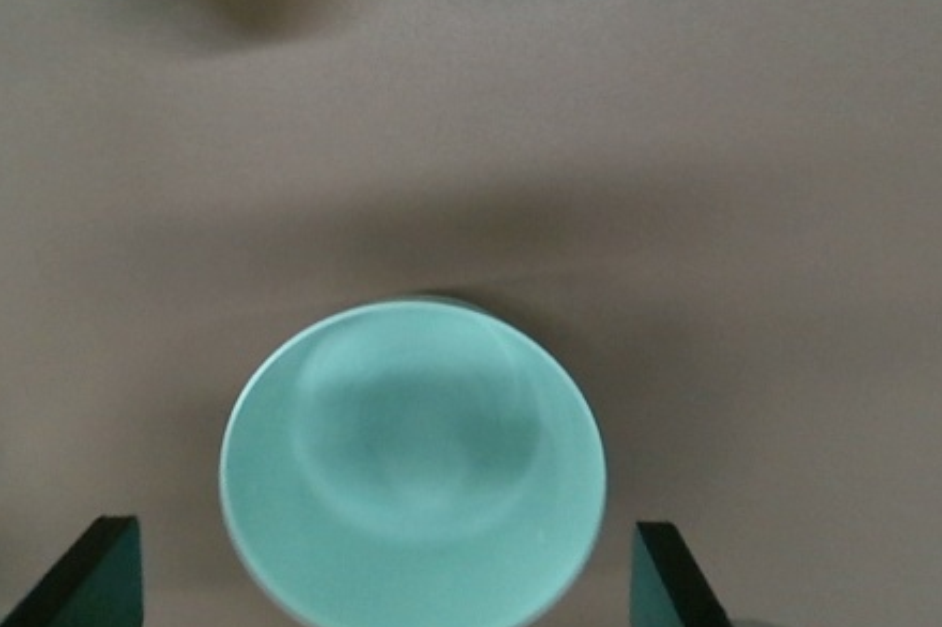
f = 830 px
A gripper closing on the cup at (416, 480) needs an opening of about 11.9 centimeters.
